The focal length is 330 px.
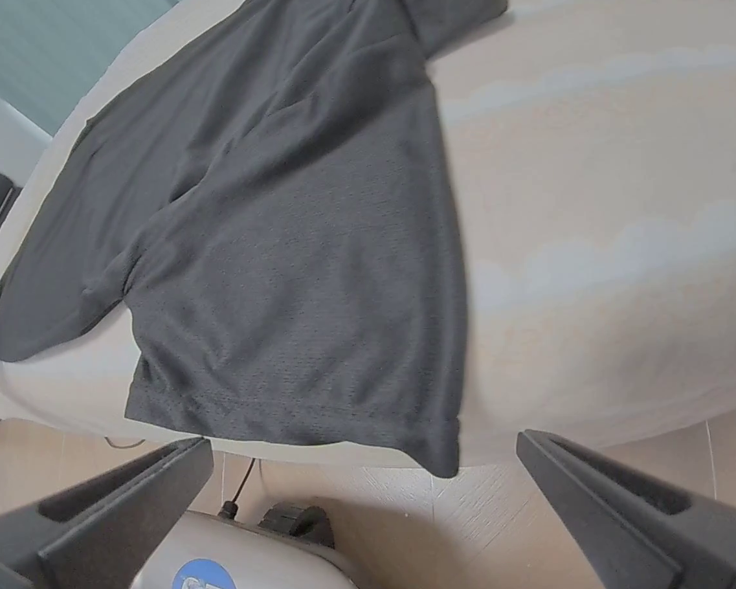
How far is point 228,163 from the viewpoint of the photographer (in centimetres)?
15.4

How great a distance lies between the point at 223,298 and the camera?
13.0 cm

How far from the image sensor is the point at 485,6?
136 millimetres

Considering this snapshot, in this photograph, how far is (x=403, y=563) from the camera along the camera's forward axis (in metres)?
0.420

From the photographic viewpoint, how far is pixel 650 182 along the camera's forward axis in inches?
3.35

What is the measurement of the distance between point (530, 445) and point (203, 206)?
167 mm

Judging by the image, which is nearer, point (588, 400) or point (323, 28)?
point (588, 400)

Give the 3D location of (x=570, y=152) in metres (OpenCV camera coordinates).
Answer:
(0.070, -0.047, 0.099)

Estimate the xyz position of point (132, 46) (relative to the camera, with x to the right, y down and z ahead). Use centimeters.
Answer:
(-84.9, -88.4, 85.4)

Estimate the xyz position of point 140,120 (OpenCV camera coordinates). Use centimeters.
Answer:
(-24.8, -18.7, 29.0)

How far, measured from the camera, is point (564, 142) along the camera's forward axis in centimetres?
10.1

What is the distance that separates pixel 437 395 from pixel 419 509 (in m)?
0.450

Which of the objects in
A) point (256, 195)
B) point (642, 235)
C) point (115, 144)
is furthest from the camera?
point (115, 144)

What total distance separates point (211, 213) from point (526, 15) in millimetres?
192

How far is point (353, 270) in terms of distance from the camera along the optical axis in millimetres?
113

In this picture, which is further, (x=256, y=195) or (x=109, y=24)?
(x=109, y=24)

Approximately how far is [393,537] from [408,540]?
0.024 meters

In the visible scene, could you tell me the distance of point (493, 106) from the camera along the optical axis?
11.8 centimetres

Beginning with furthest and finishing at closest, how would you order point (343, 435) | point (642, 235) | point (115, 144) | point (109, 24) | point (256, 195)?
point (109, 24), point (115, 144), point (256, 195), point (343, 435), point (642, 235)

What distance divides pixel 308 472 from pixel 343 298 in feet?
1.723

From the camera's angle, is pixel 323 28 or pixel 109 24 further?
pixel 109 24

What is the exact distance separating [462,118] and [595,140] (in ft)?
0.168

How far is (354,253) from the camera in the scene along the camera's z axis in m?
0.115
